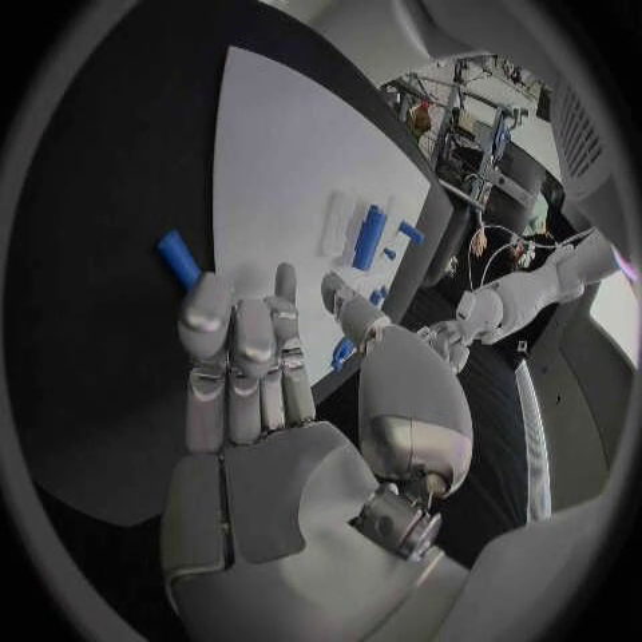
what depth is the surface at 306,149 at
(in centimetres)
11.6 cm
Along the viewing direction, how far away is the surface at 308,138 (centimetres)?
11.1 cm
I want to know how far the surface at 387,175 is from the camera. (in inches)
7.5 in
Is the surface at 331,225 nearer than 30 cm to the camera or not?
yep
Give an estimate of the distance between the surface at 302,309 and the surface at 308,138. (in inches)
6.0 in
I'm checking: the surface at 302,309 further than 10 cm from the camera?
yep
